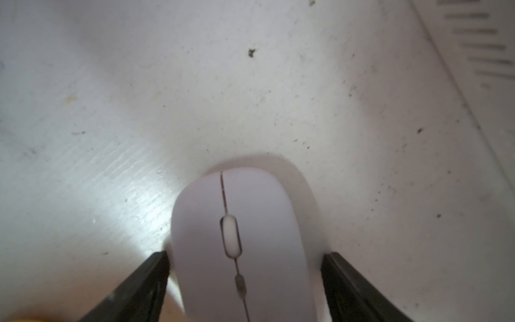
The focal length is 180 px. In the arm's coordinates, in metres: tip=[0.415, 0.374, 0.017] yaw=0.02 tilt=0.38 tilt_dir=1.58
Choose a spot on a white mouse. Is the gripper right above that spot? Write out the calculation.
White mouse: pixel (240, 264)
Spot straight below the gripper: (251, 263)
Gap right in the image ≈ -0.005 m
Gap up in the image ≈ 0.011 m
Image right, in the arm's axes = (cos(yaw), sin(yaw)) = (cos(0.02), sin(0.02)) = (1.000, 0.020)
Image up, in the arm's axes = (-sin(yaw), cos(yaw)) = (-0.020, 1.000)
Move = gap right × image right + gap up × image up = -0.005 × (1.000, 0.020) + 0.011 × (-0.020, 1.000) = (-0.005, 0.011) m
Goal = tip + move = (0.415, 0.374) + (-0.005, 0.011) = (0.410, 0.385) m
Length of the move = √((-0.005)² + 0.011²) = 0.012 m
Lined up (within 0.02 m)? 0.012 < 0.02, so yes
